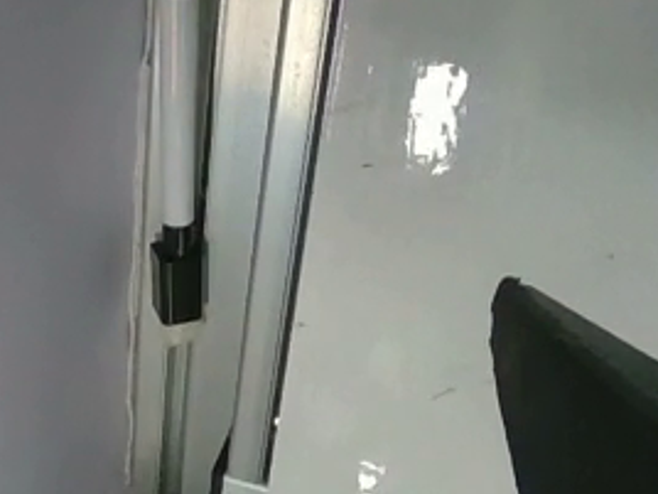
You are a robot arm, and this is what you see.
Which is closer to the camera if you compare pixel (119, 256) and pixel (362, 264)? pixel (362, 264)
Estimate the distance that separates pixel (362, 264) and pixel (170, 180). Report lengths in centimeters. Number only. 7.0
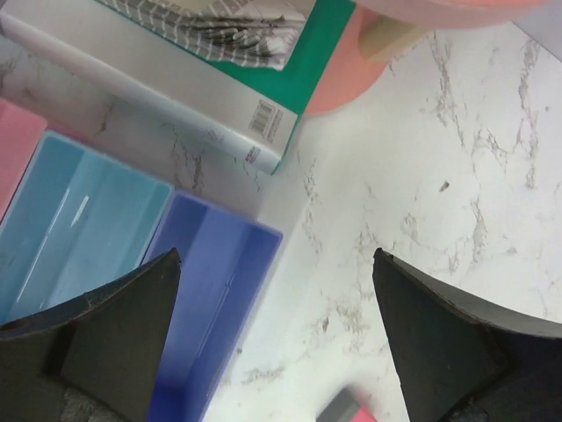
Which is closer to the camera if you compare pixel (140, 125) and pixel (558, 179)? pixel (140, 125)
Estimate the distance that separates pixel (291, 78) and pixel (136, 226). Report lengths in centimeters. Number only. 16.3
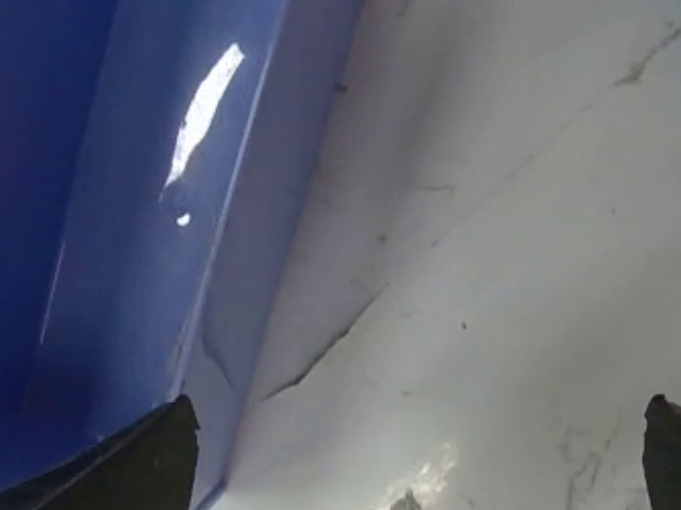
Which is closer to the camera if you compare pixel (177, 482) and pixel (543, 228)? pixel (177, 482)
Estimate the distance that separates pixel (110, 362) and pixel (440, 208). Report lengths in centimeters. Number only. 11.5
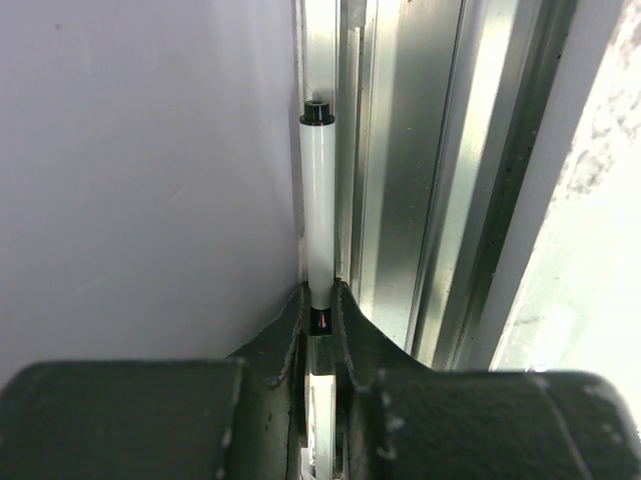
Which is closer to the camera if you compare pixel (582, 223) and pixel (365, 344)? pixel (582, 223)
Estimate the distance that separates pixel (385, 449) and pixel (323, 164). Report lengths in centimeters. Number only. 8.7
